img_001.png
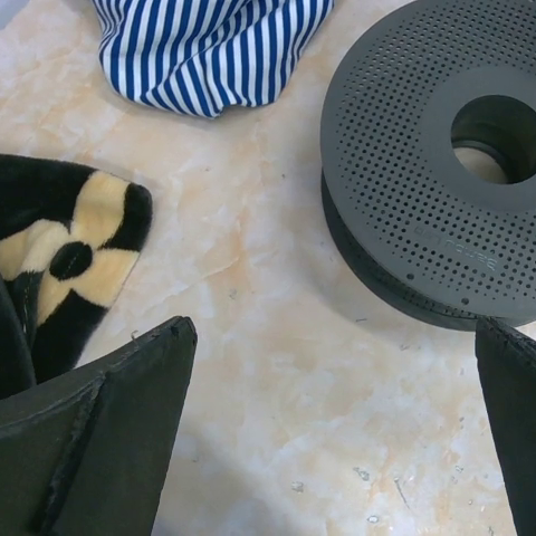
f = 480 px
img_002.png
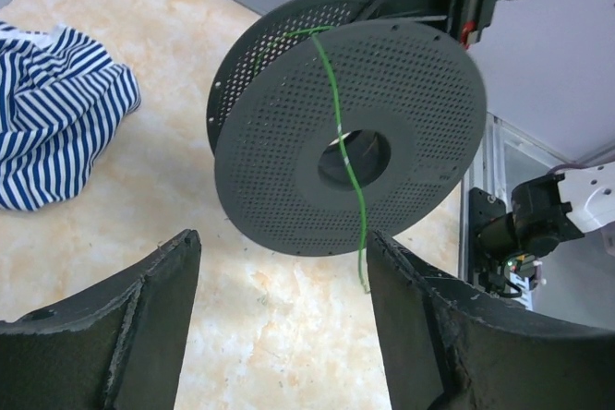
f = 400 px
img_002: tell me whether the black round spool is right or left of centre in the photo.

right

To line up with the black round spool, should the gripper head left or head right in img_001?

right

